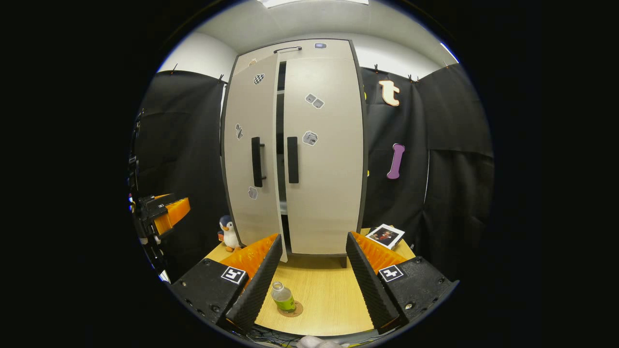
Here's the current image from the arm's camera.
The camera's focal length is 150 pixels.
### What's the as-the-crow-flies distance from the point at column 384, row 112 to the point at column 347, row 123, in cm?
73.8 cm

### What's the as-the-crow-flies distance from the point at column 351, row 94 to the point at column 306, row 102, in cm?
15.1 cm

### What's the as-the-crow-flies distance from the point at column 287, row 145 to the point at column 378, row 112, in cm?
85.4 cm

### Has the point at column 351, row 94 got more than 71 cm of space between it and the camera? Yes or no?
no

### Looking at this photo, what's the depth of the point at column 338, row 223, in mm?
475 mm

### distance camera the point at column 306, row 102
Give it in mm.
377 mm

